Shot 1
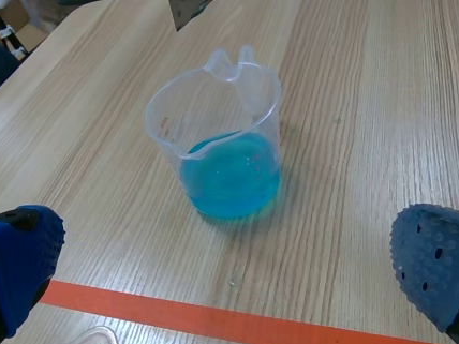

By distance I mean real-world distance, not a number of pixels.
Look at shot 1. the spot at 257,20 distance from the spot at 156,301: 38.7 cm
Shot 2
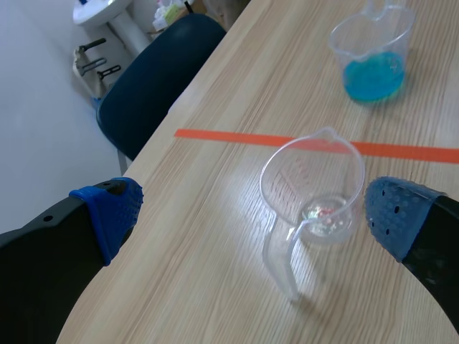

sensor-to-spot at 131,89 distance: 64.5 cm
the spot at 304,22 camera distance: 58.2 cm
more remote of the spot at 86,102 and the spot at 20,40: The spot at 86,102
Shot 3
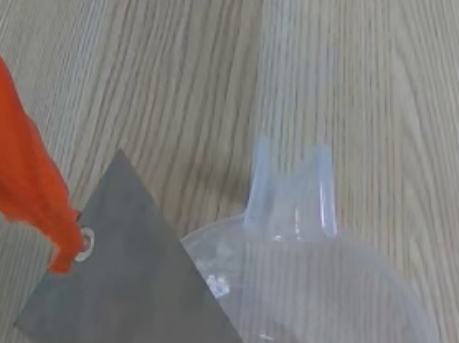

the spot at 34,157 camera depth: 11.2 cm
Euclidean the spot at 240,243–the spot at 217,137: 11.4 cm
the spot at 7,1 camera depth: 34.7 cm
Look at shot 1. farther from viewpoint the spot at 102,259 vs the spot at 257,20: The spot at 257,20
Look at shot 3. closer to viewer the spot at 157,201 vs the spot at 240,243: The spot at 240,243
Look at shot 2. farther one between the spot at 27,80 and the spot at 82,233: The spot at 27,80
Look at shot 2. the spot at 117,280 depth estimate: 39.9 cm
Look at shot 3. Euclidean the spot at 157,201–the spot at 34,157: 19.0 cm
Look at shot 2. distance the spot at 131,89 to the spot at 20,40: 148.5 cm
